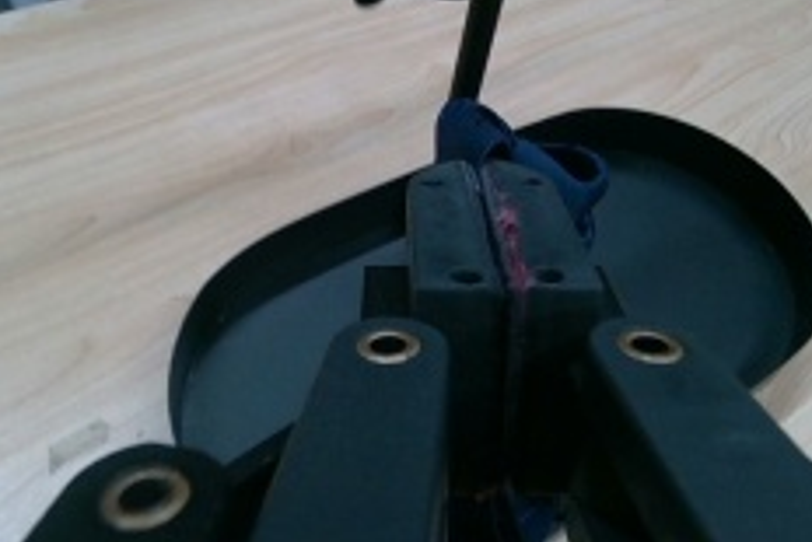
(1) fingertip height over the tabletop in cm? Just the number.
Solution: 18.8
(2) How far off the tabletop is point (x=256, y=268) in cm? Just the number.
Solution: 1.8
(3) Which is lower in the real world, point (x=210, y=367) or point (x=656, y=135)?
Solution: point (x=210, y=367)
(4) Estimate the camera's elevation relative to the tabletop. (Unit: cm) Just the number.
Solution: 27.4
